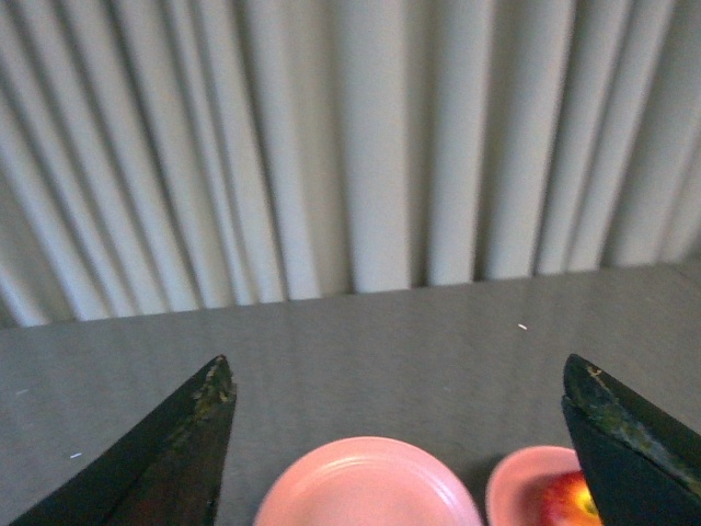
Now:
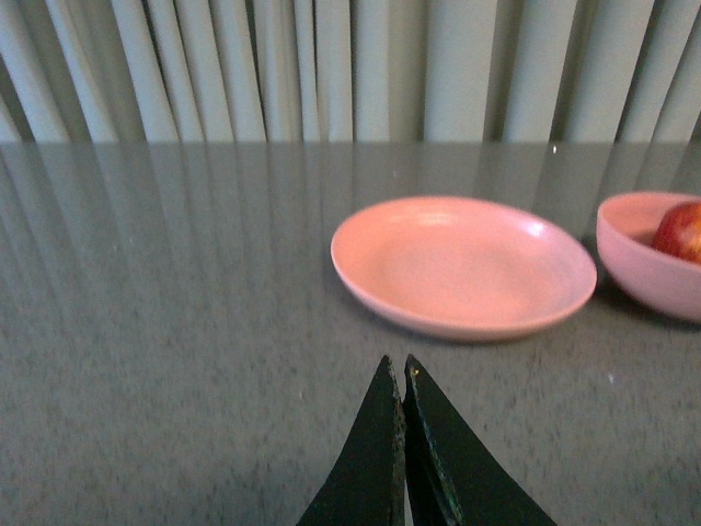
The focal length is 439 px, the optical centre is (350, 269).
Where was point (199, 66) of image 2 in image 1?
[124, 252]
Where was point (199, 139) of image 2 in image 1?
[130, 313]
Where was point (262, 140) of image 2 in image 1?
[195, 308]
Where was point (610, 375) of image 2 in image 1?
out of view
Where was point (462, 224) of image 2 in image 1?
[379, 464]
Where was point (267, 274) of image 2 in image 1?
out of view
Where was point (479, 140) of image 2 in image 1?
[407, 288]
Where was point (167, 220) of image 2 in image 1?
hidden
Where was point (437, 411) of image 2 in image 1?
on the gripper
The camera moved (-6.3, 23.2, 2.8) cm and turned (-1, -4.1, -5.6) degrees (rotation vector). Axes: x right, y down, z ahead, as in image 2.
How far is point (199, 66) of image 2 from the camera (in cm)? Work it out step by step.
In image 1: (124, 252)
Lens distortion: small
Without the rotation = (124, 252) rotated by (1, 4.1, 5.6) degrees = (165, 225)
Shift in y = 225 - 66 = 159 px
Pixels from centre = 225 - 269 = -44 px
Depth = (focal length × move down - pixels from centre × move ahead) / shift = (439 × 23.2 - (-44) × 2.8) / 159 = (10184.8 - (-123.2)) / 159 = 10308 / 159 = 64.8 cm
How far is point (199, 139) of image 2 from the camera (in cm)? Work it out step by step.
In image 1: (130, 313)
Lens distortion: small
Without the rotation = (130, 313) rotated by (1, 4.1, 5.6) degrees = (165, 285)
Shift in y = 285 - 139 = 146 px
Pixels from centre = 285 - 269 = 16 px
Depth = (focal length × move down - pixels from centre × move ahead) / shift = (439 × 23.2 - 16 × 2.8) / 146 = (10184.8 - 44.8) / 146 = 10140 / 146 = 69.5 cm
